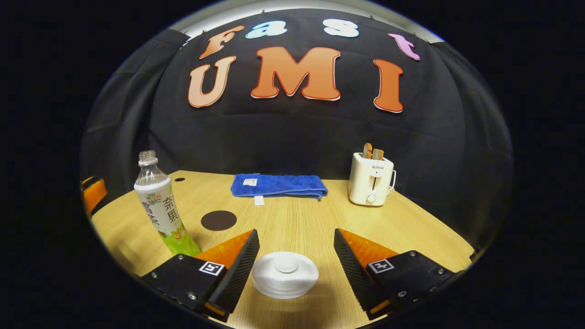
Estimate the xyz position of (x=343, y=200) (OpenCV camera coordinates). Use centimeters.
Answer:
(18.2, 12.5, 47.7)

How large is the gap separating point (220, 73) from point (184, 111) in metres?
0.308

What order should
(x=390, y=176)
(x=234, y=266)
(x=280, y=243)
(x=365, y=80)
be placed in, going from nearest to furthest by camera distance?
(x=234, y=266) < (x=280, y=243) < (x=390, y=176) < (x=365, y=80)

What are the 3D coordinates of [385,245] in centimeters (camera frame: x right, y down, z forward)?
(20.4, 18.7, 22.5)

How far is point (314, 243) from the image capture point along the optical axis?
0.264m

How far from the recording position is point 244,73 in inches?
20.12

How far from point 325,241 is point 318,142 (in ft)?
1.509

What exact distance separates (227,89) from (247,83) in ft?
0.337

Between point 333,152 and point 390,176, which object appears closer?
point 390,176

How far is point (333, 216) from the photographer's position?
376 millimetres

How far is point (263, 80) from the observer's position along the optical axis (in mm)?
517

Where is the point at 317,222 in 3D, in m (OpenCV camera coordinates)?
(0.067, 0.155, 0.346)

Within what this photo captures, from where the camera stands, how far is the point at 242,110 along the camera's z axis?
1.895 feet

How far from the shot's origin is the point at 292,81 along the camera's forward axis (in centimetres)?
51.4

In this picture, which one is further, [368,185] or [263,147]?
[263,147]

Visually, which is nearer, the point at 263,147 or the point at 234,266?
the point at 234,266

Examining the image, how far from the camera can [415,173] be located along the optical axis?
0.575 metres

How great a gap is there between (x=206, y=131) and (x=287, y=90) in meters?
0.444

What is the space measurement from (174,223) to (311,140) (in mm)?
579

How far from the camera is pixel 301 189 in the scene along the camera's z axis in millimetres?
503

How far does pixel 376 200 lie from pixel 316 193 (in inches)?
8.21

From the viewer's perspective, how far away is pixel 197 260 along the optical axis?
6.6 cm

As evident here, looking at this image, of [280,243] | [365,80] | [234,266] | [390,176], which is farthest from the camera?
[365,80]
